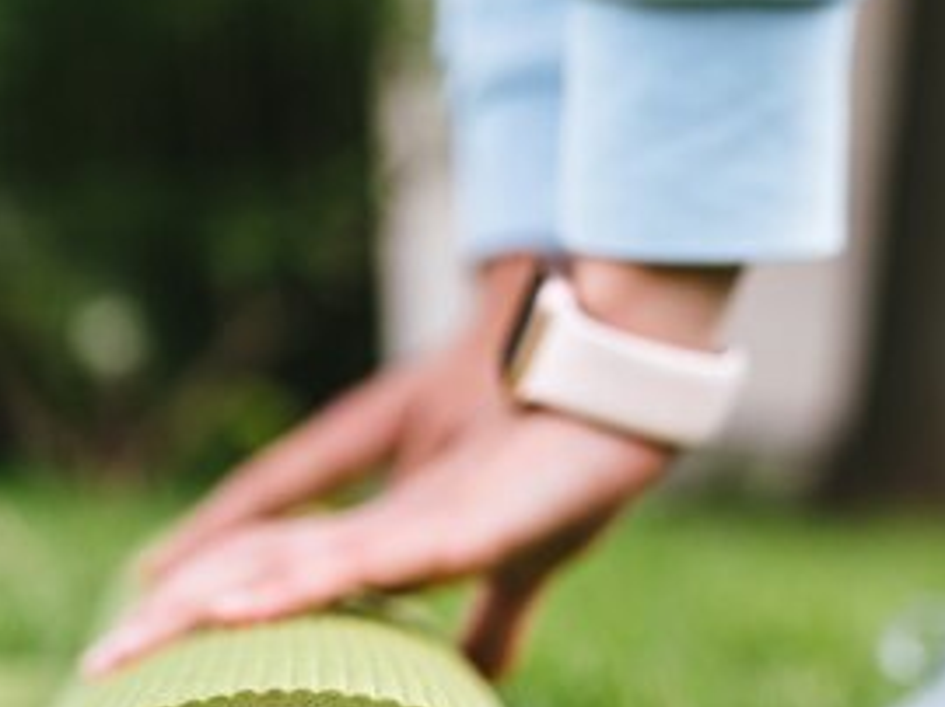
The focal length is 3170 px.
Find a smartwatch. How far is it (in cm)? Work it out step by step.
Location: (617, 372)
Opposite edges: (512, 334), (729, 411)
Size in pixels = √((729 − 512)² + (411 − 334)²) = 230 px
Physical size ≈ 5.8 cm
Depth = focal length × physical size ÷ size in pixels = 3170 × 5.8 ÷ 230 = 79.9 cm
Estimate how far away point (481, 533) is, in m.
0.785
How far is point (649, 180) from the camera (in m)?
0.798
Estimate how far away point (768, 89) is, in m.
0.795
